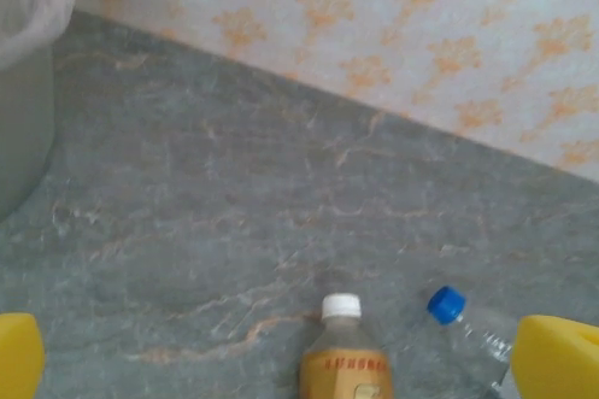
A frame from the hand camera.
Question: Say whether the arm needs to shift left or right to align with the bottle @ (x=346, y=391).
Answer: Right, I think.

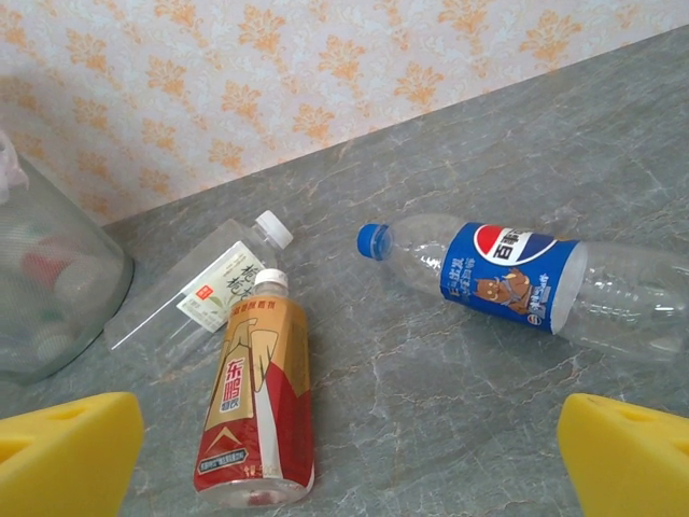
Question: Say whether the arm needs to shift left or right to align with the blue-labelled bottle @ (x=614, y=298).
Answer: Right, I think.

